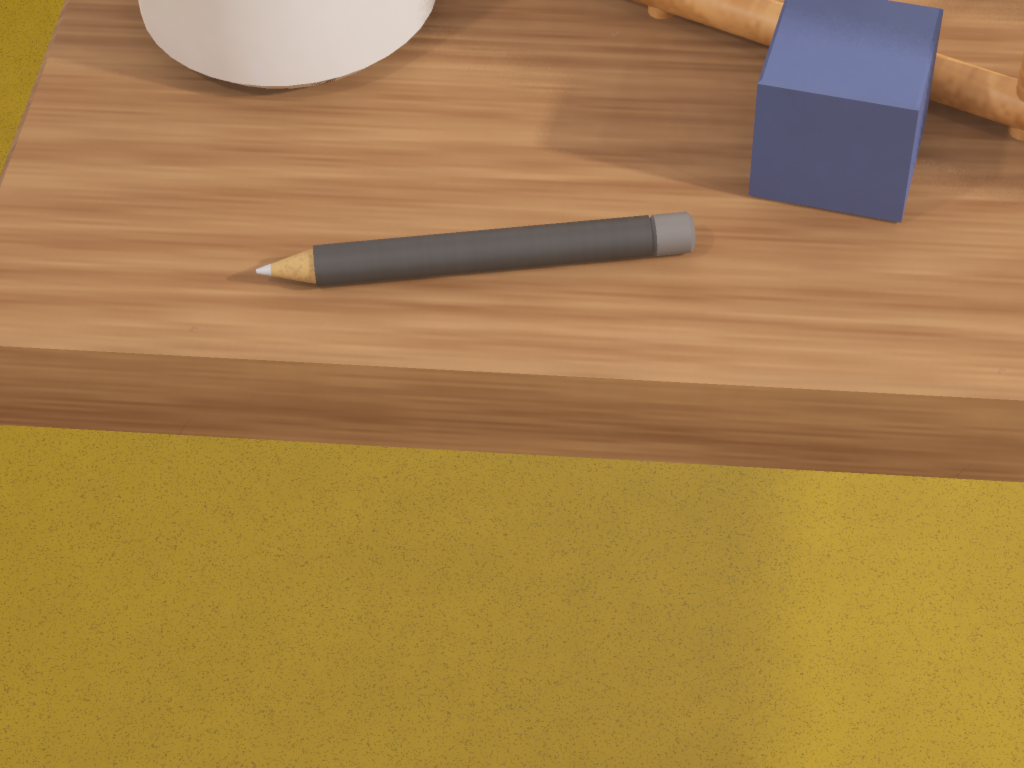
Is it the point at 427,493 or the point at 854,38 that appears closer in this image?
the point at 854,38

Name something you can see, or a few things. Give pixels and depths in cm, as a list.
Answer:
- pen (489,250): 43.8 cm

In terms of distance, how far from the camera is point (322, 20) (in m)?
0.465

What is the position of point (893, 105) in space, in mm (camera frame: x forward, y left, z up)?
(427, -78, 57)

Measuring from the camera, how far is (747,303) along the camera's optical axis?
0.437 metres

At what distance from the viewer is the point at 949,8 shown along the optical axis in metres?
0.498

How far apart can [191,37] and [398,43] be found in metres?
0.047

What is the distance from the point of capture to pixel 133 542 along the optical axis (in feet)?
4.733

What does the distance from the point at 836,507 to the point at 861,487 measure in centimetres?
2.6

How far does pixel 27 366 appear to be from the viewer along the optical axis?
0.441m

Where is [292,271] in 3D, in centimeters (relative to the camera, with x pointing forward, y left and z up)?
(43.8, 4.6, 2.4)

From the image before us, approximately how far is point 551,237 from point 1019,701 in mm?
982

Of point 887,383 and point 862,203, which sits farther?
point 862,203

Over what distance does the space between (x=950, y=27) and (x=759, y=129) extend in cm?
7.9

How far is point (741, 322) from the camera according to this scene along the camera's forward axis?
43.3cm

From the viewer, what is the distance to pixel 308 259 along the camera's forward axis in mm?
438

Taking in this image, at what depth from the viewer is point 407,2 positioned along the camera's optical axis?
0.479m

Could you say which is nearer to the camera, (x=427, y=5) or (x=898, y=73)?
(x=898, y=73)
